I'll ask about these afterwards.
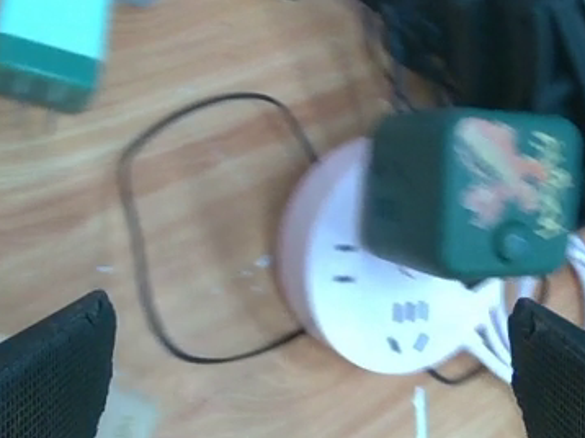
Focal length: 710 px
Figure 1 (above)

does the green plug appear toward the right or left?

Right.

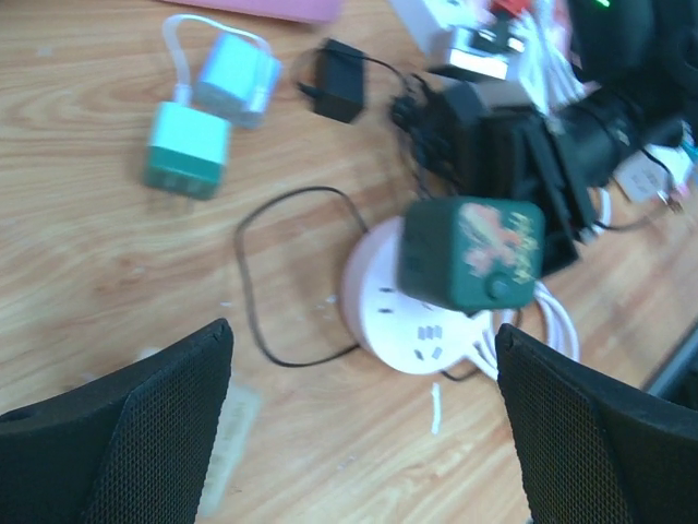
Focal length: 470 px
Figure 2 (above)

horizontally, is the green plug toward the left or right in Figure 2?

Right.

